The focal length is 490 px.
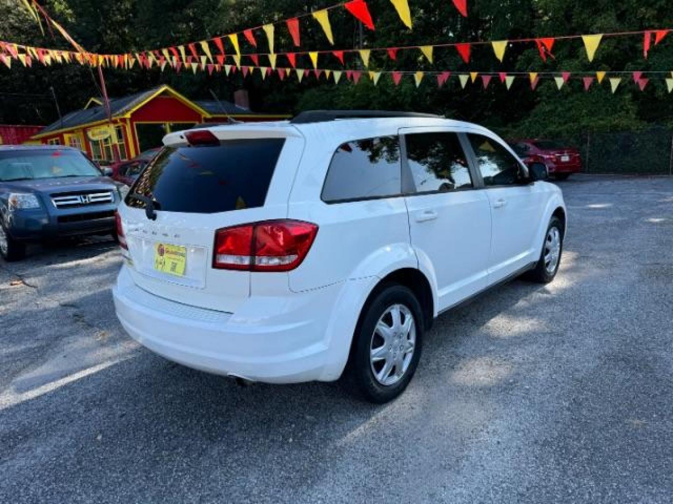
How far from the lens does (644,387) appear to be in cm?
318

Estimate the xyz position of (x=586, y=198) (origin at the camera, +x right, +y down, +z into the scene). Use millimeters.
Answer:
(6116, -1310, 12016)

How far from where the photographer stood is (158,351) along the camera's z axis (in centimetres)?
288

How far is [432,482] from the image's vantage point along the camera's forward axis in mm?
2422

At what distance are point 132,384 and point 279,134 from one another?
7.04 ft

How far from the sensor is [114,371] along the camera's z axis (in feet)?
12.4

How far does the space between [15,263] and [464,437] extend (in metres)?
7.59

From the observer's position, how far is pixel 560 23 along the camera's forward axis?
65.6ft

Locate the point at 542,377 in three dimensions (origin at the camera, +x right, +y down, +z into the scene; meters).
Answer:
(1.41, 0.86, 3.37)

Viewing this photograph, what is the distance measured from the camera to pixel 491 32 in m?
22.7

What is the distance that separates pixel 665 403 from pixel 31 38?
47.8 metres

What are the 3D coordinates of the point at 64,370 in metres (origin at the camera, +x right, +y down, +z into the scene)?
(-2.12, 0.93, 3.83)

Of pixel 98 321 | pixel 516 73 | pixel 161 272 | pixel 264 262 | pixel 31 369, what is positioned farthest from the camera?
pixel 516 73

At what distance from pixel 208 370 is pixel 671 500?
7.55ft

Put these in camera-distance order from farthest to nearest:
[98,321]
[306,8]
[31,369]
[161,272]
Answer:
[306,8], [98,321], [31,369], [161,272]

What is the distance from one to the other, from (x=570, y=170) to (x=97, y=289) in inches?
605

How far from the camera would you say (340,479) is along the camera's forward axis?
8.09 ft

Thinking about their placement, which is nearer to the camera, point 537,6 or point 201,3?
point 537,6

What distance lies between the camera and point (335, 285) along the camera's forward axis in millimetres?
2652

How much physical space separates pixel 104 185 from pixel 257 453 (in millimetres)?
6676

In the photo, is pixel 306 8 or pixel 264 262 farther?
pixel 306 8

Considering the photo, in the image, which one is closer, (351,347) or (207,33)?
(351,347)

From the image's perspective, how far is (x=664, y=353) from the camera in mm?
3627
